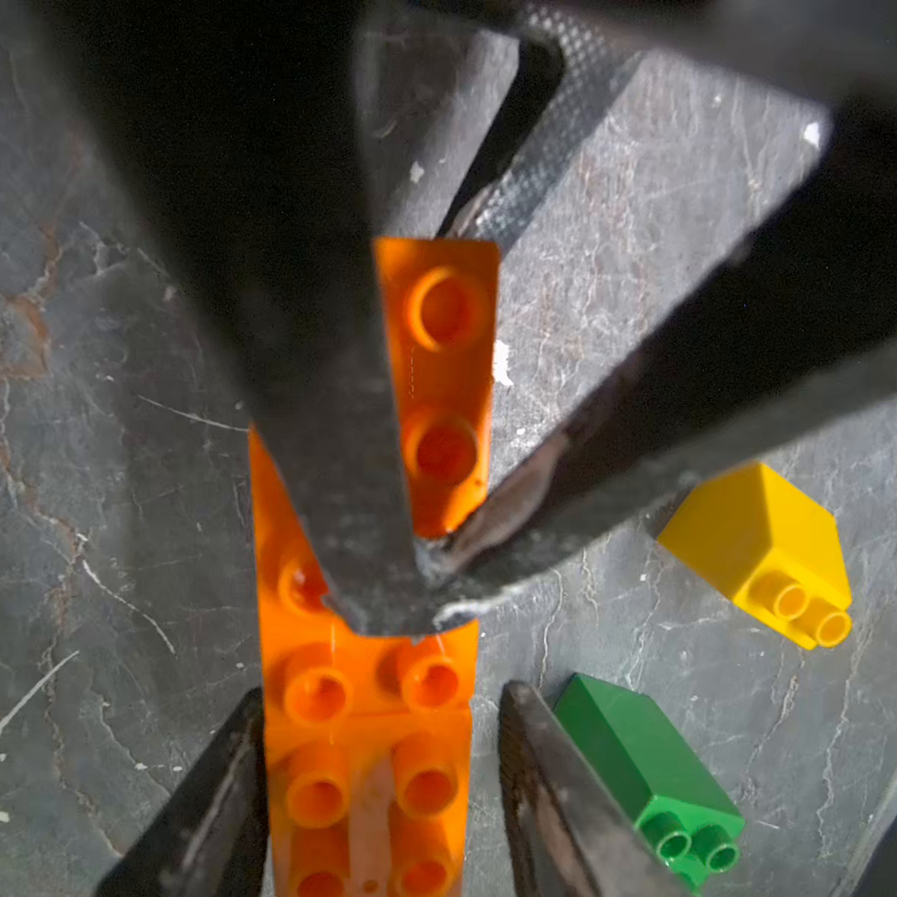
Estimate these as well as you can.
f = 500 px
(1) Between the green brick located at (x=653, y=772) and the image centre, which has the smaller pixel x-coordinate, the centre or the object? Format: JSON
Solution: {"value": "the centre"}
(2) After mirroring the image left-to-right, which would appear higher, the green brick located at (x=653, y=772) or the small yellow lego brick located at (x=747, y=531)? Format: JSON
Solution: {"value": "the small yellow lego brick"}
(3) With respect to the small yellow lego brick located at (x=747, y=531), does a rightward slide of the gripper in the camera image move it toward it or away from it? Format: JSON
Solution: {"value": "toward it"}
